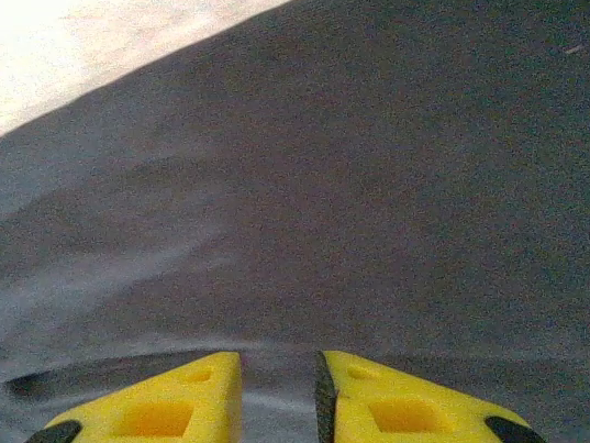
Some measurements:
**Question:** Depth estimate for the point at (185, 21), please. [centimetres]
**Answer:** I'd estimate 16 cm.

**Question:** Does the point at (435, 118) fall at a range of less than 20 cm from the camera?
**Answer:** Yes.

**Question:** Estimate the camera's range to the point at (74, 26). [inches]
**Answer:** The camera is 7 in from the point at (74, 26).

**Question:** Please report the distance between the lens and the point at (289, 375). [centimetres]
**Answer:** 20 cm, roughly.

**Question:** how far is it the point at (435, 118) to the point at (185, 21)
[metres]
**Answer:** About 0.10 m.

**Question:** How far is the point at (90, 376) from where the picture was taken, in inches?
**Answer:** Around 10 in.

